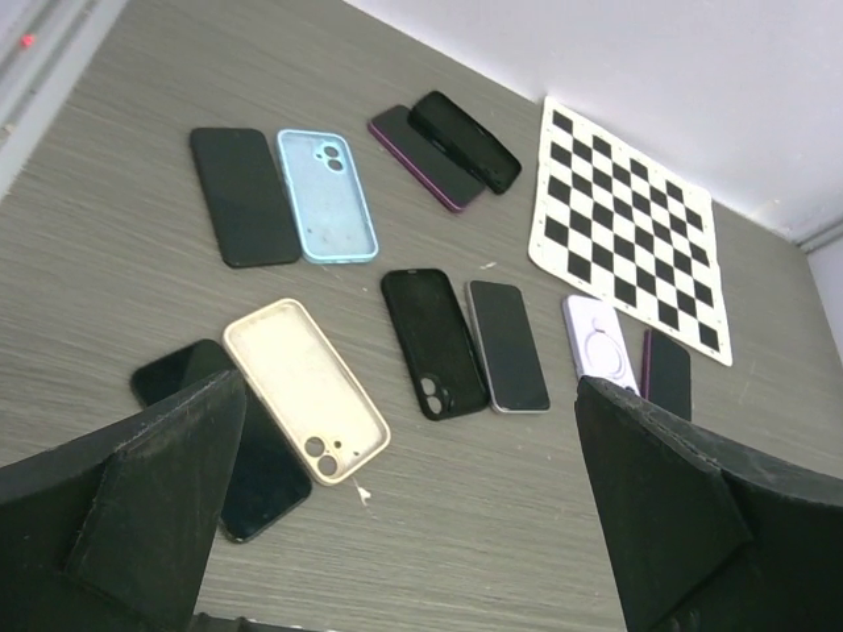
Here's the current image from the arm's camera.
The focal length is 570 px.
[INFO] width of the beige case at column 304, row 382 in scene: 7.4 cm
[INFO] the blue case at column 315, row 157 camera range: 57.6 cm
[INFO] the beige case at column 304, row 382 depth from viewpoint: 46.5 cm
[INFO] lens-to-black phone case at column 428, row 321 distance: 55.2 cm
